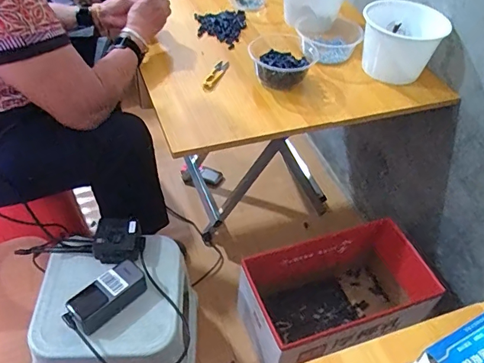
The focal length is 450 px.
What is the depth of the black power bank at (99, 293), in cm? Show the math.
Edges: (65, 321), (136, 265)
True size ≈ 15.9 cm
Apparent size = sqrt((136 - 65)^2 + (321 - 265)^2) = 90 px
Distance from the camera = focal length * true size / apparent size = 450 * 15.9 / 90 = 79.5 cm
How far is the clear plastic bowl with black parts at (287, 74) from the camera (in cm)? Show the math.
Edges: (248, 53), (318, 53)
True size ≈ 14.0 cm
Apparent size = 318 - 248 = 70 px
Distance from the camera = focal length * true size / apparent size = 450 * 14.0 / 70 = 90.0 cm
